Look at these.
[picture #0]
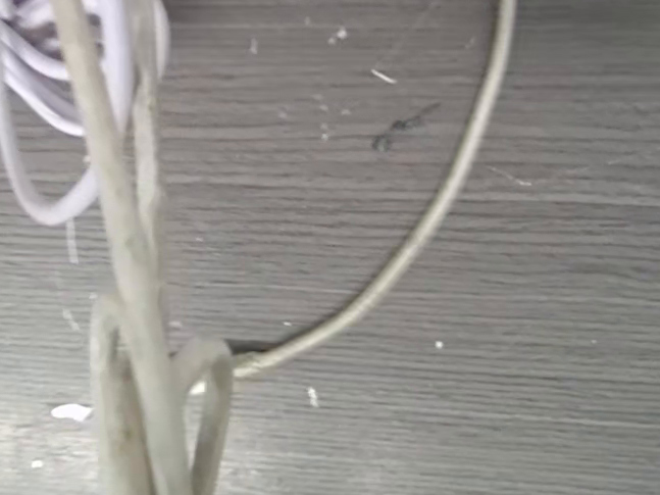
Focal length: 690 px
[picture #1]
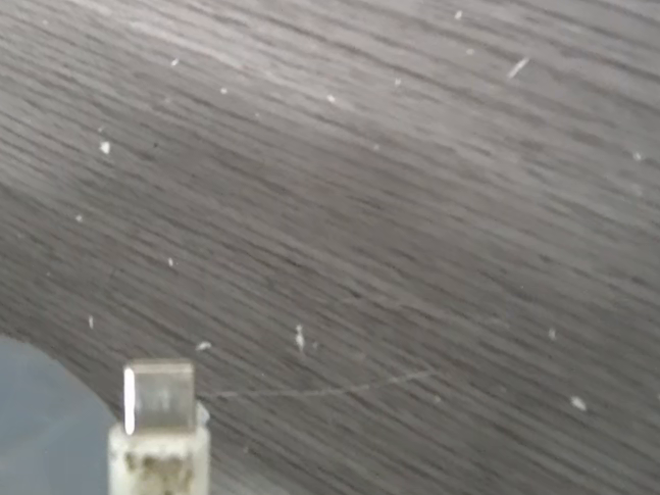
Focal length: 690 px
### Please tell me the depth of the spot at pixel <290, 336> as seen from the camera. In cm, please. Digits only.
12.7

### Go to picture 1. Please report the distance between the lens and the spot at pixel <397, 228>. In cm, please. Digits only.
12.3

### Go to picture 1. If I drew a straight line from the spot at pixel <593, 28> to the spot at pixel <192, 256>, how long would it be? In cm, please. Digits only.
7.5

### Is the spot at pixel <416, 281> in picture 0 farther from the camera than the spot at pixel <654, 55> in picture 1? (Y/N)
Y

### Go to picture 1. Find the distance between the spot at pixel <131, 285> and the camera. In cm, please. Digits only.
13.0

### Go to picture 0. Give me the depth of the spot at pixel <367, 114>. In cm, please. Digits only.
21.4

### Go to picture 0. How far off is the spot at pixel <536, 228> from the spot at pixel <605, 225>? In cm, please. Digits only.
1.9

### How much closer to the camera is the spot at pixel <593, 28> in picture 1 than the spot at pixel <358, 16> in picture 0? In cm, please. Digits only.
9.3

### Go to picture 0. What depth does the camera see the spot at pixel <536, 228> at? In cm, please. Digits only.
22.5

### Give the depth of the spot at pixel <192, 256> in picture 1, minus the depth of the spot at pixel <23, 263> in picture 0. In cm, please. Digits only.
-8.6

